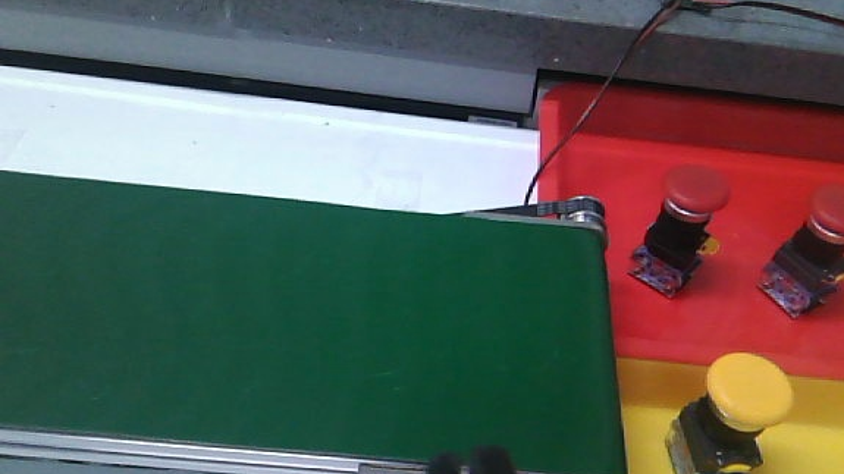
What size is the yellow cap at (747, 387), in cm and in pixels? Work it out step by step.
Physical span ≈ 3.6 cm
Opposite edges: (731, 353), (767, 426)
Span in pixels = √((767 - 731)² + (426 - 353)²) = 81 px
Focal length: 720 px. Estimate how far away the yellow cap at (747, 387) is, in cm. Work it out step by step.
Depth = focal length × physical span / span in pixels = 720 × 3.6 / 81 = 32.0 cm
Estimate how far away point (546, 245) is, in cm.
37.8
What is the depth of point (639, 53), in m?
0.495
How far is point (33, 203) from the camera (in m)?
0.368
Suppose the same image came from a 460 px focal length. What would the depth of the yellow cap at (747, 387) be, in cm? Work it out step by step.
Depth = focal length × physical span / span in pixels = 460 × 3.6 / 81 = 20.4 cm
